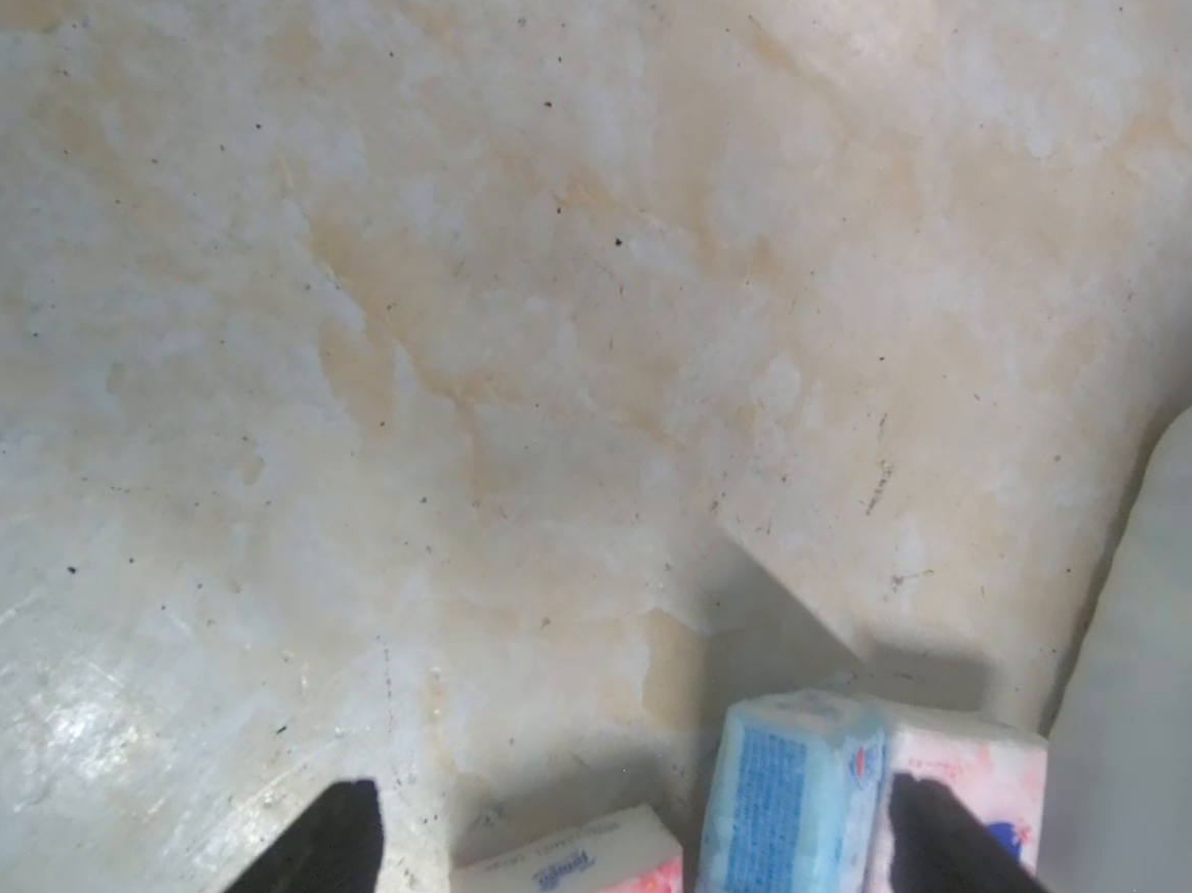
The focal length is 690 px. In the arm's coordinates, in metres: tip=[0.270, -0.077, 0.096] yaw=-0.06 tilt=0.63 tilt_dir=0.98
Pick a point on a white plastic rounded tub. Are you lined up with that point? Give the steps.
White plastic rounded tub: at (1182, 688)
Spot straight below the gripper: (536, 659)
Error right in the picture ≈ 0.165 m
Error up in the picture ≈ -0.011 m
Picture right, in the arm's axes = (cos(yaw), sin(yaw)) = (cos(-0.06), sin(-0.06)) = (0.998, -0.060)
Picture up, in the arm's axes = (-sin(yaw), cos(yaw)) = (0.060, 0.998)
Move = error right · picture right + error up · picture up = 0.165 · (0.998, -0.060) + (-0.011) · (0.060, 0.998) = (0.164, -0.021) m
Goal = tip + move = (0.270, -0.077) + (0.164, -0.021) = (0.434, -0.098) m
Length of the move = √(0.164² + (-0.021)²) = 0.165 m
Lined up (within 0.02 m)? 0.165 ≥ 0.02, so no
